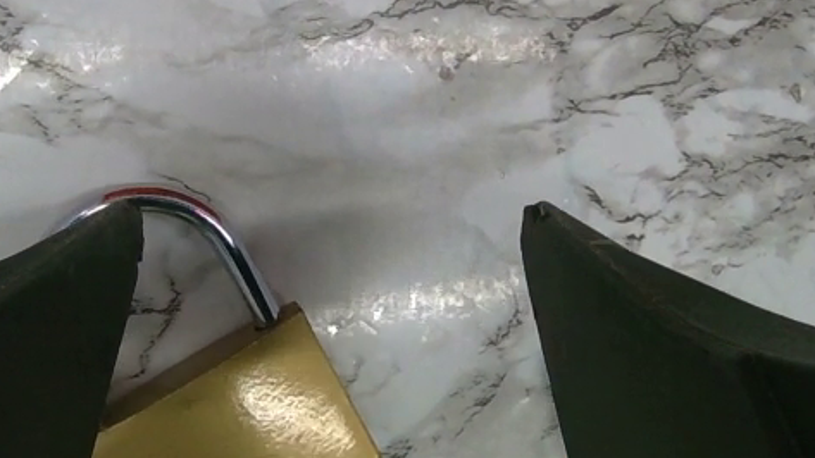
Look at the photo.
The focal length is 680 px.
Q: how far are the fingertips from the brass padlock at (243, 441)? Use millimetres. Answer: 65
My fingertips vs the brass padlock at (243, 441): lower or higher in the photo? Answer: higher
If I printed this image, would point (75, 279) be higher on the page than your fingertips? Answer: no
